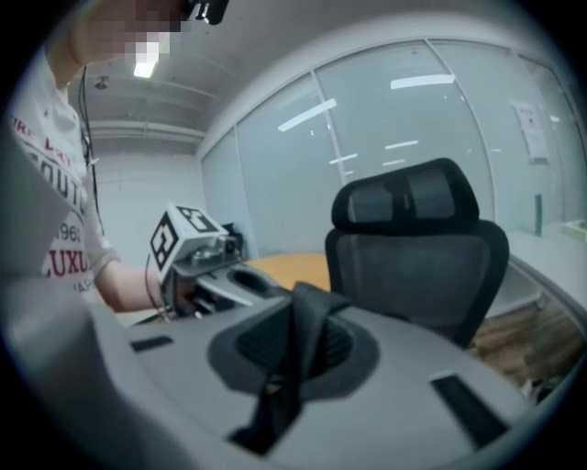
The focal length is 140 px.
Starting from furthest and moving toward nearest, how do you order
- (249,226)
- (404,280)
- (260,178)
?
(249,226) > (260,178) > (404,280)

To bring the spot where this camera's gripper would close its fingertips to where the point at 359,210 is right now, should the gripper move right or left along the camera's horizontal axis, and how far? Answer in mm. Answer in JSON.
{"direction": "right", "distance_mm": 187}

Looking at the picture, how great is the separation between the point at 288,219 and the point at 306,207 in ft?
0.688

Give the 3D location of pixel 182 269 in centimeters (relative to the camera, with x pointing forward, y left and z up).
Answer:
(10.2, 10.2, -3.3)

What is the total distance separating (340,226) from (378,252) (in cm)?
13.2

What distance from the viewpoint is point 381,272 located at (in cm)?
34.6

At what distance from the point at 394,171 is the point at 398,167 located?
61.2 centimetres

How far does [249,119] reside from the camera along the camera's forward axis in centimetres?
122.1

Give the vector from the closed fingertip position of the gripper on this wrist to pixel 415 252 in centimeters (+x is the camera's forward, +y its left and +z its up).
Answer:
(17.4, -30.4, 0.2)

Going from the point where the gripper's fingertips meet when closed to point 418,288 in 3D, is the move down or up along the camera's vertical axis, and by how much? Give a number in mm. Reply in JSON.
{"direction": "down", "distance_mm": 88}

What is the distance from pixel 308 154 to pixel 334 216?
81.5cm

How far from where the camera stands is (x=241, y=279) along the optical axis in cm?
15.1

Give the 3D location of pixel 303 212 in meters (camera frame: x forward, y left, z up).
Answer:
(1.107, -0.061, 0.161)

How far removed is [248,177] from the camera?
1.358m

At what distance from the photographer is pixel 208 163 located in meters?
1.766

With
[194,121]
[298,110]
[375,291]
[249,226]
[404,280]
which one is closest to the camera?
[404,280]

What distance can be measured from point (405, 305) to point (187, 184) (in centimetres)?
271.7

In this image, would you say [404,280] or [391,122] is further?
[391,122]

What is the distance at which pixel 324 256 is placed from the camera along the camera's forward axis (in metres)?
0.974

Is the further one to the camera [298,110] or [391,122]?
[298,110]

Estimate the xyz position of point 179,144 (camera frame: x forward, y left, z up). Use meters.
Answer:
(1.739, 2.020, 1.528)

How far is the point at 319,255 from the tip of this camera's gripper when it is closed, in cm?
92.9

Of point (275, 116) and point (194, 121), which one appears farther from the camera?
point (194, 121)

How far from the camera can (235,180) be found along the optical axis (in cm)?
147.6

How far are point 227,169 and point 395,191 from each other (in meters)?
1.787

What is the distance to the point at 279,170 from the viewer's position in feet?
3.756

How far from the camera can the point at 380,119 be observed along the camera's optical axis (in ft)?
2.223
